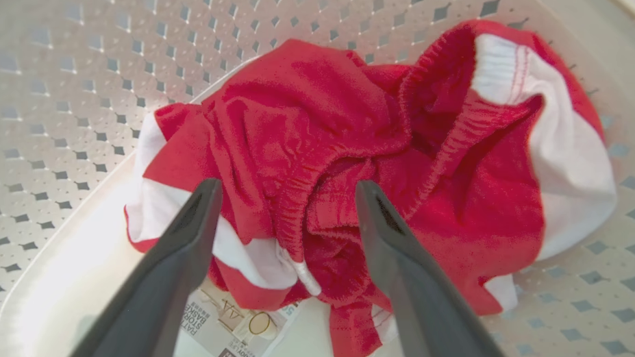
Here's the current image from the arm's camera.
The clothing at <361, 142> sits 163 mm from the camera.
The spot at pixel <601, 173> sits 139 mm from the camera.
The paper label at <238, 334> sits 191 mm from the camera.
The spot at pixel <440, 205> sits 165 mm from the camera.
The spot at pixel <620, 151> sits 142 mm from the camera.
